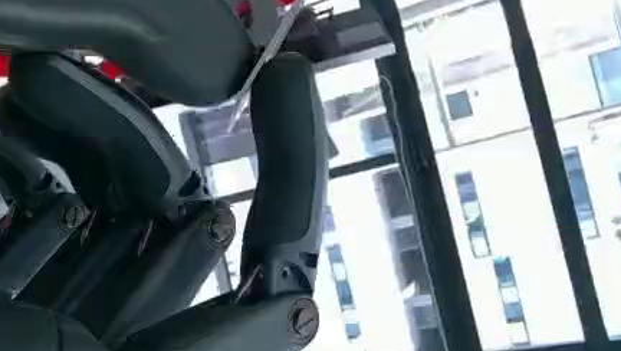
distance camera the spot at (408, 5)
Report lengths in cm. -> The depth is 344.1 cm.
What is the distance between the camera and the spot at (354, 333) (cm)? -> Estimated at 367.4 cm.
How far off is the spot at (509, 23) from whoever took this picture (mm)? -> That's 3231 mm.
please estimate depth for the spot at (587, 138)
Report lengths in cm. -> Around 310.3 cm.
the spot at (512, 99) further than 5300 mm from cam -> no
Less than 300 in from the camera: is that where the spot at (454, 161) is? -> yes
